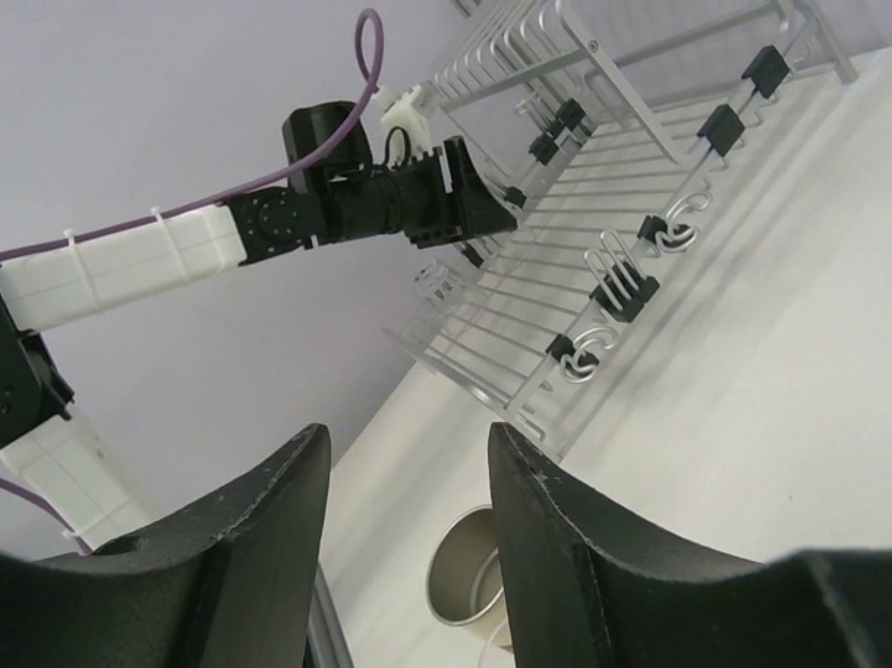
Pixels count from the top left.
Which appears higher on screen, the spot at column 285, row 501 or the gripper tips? the gripper tips
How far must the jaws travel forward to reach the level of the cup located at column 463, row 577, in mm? 55
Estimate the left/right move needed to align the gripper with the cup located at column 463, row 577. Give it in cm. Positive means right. 3.2
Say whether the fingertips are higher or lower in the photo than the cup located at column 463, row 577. higher
